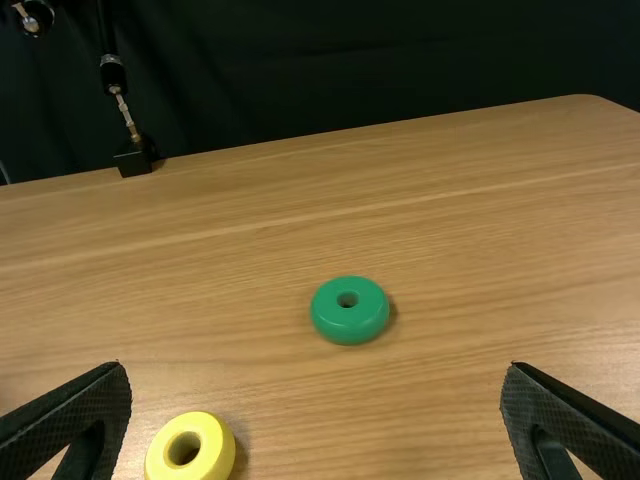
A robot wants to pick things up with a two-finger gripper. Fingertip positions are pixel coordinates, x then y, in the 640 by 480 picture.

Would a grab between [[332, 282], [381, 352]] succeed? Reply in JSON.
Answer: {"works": true}

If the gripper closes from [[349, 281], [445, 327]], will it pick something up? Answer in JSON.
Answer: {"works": false, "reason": "slips"}

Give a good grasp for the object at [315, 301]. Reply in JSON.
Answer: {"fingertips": [[299, 320], [402, 310]]}

